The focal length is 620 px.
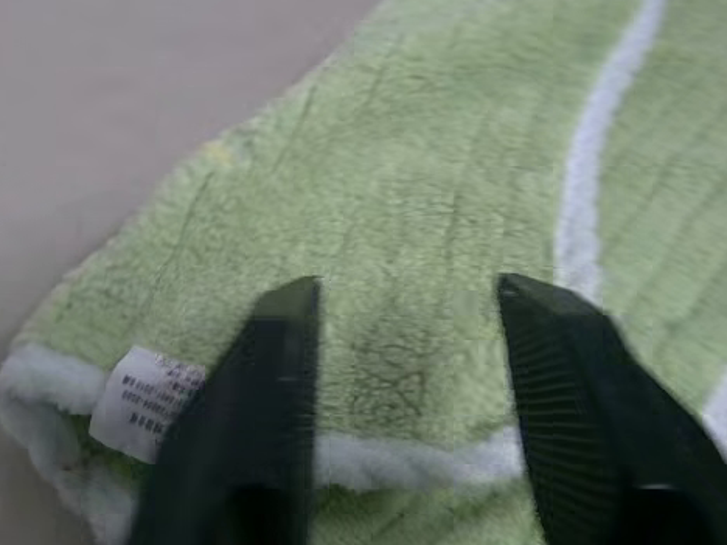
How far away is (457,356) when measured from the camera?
118 mm

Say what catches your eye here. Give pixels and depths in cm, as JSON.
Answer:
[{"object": "small white label", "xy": [145, 399], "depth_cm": 10.7}]

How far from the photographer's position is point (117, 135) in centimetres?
15.5

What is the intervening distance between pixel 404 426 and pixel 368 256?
3.4cm

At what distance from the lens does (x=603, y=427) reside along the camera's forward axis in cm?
6.7

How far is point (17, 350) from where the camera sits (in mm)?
117

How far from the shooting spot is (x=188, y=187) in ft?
0.426

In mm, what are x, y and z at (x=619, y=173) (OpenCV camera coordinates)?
(66, -26, 159)

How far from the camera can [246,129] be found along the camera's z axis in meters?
0.139

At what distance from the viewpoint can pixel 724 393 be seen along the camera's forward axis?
0.132m

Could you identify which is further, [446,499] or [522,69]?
[522,69]

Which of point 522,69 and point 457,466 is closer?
point 457,466

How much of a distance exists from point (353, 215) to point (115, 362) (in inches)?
2.17

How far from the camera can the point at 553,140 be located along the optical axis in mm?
152

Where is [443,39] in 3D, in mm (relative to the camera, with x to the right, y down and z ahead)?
(21, -61, 156)

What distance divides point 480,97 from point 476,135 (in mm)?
13

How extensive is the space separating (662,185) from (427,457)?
101 millimetres
